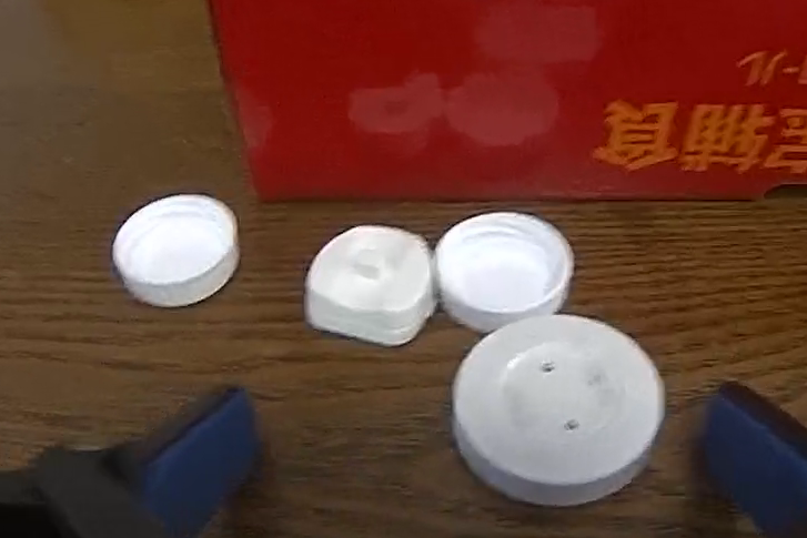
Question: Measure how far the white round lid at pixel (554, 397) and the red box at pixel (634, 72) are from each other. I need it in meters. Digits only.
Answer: 0.07

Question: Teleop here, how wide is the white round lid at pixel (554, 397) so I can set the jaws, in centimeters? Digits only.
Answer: 4

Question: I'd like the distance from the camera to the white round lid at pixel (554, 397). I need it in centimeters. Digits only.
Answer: 16

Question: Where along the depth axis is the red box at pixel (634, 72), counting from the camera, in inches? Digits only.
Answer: 7

